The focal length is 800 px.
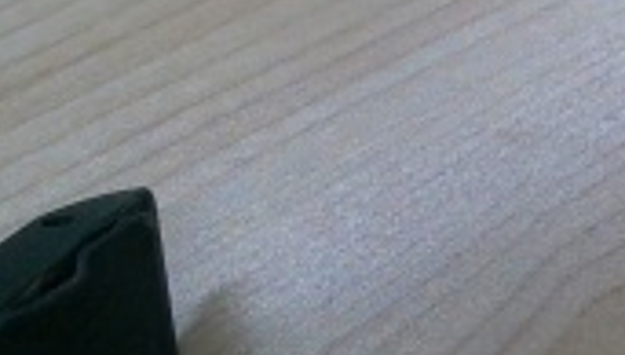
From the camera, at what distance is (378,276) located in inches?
4.02

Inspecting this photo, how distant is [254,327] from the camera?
102mm

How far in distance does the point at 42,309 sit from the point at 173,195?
0.045 meters

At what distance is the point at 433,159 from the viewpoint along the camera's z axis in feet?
0.354

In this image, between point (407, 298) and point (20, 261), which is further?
point (407, 298)

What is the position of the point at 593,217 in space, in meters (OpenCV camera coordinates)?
(0.037, 0.005, 0.100)

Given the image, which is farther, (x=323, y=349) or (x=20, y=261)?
(x=323, y=349)

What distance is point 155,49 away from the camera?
0.124 metres

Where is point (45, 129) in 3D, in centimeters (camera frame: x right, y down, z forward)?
(-3.6, -0.7, 12.1)

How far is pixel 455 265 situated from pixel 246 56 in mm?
45

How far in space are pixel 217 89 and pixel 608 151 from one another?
0.056 m

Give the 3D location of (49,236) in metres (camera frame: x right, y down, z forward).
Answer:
(-0.023, 0.005, 0.079)

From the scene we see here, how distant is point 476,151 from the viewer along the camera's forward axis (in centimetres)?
10.7

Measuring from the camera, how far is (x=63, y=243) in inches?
2.98

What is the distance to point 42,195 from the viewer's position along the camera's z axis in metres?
0.116

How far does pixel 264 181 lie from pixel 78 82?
3.3cm

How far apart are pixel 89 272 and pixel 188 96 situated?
49mm

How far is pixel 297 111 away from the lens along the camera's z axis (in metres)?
0.115

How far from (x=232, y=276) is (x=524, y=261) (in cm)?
3.8

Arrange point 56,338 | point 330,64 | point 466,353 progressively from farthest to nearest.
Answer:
point 330,64, point 466,353, point 56,338

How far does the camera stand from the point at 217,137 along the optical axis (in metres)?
0.116

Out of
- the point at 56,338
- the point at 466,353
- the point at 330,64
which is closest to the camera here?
the point at 56,338
